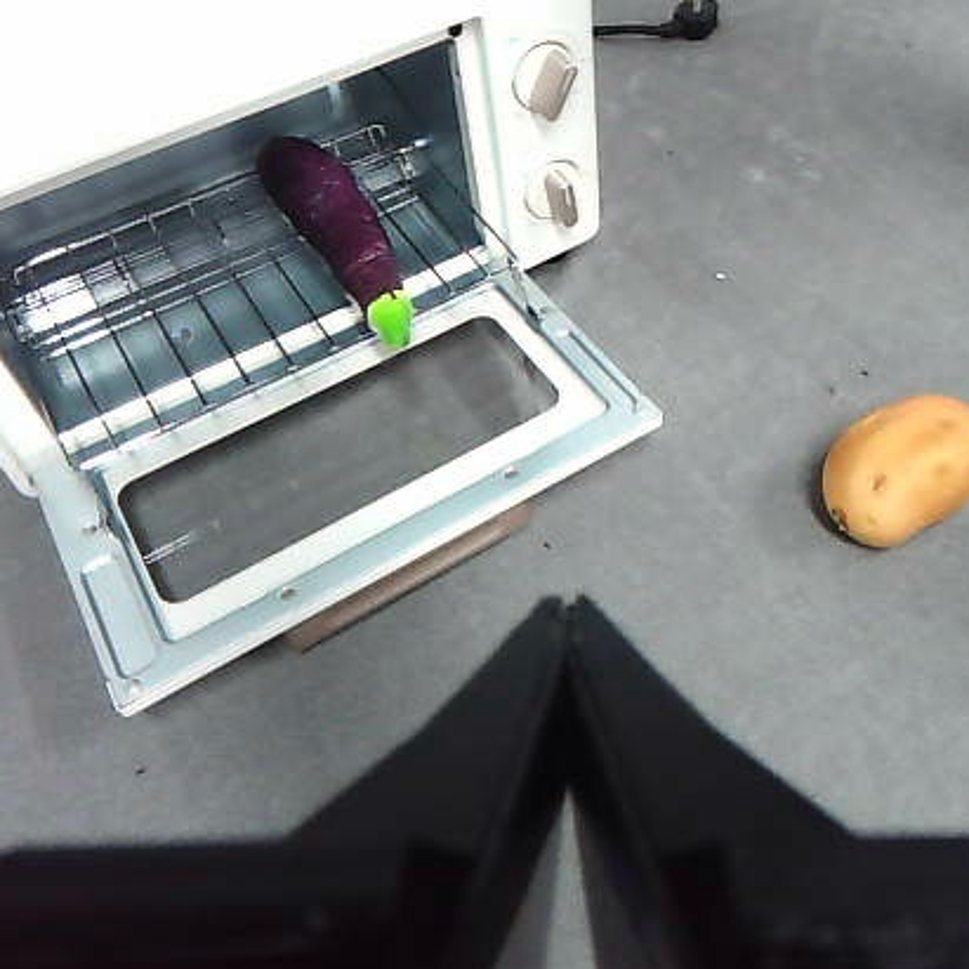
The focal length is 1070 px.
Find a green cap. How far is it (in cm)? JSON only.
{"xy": [392, 310], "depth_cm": 53.3}
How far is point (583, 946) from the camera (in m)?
0.440
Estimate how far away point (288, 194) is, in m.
0.581
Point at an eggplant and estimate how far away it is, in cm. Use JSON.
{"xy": [307, 180], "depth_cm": 57.3}
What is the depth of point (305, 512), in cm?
58.3
